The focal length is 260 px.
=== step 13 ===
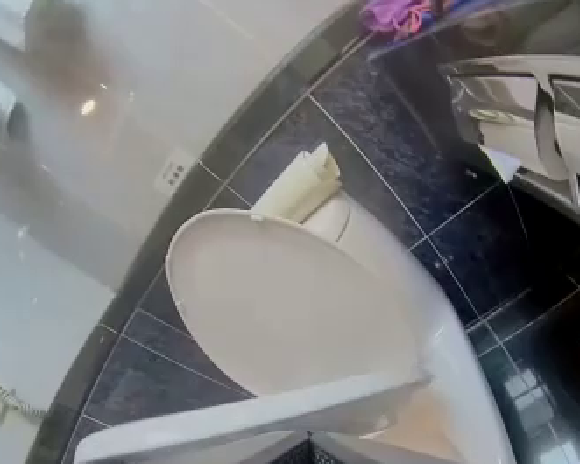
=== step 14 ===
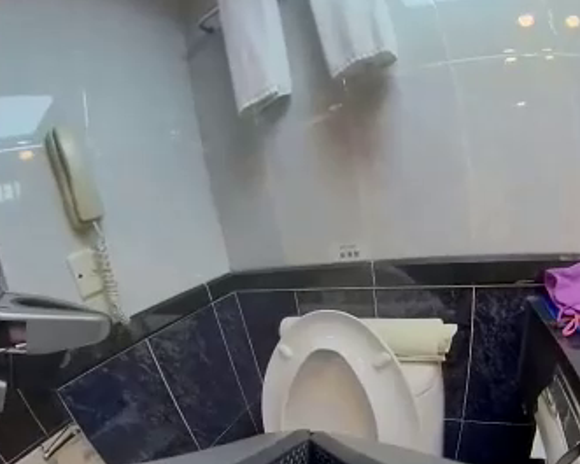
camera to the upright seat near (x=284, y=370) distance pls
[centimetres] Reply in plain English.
Roughly 51.8 centimetres.

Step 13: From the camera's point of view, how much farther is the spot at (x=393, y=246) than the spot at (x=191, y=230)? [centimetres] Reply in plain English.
The spot at (x=393, y=246) sits 8.6 centimetres further back.

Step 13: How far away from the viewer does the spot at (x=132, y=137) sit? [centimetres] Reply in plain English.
49.6 centimetres from the camera.

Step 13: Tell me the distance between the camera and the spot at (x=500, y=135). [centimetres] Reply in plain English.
Approximately 23.8 centimetres.

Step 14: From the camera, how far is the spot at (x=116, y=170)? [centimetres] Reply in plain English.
It's about 58.6 centimetres away.

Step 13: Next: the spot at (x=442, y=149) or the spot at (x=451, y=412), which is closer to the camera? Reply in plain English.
That would be the spot at (x=451, y=412).

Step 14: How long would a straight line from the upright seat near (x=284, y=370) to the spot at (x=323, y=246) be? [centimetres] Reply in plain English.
Somewhere around 31.8 centimetres.

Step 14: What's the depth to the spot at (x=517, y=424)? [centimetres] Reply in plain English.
43.0 centimetres.

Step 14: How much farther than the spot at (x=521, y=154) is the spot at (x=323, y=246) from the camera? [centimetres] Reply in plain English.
About 25.0 centimetres further away.

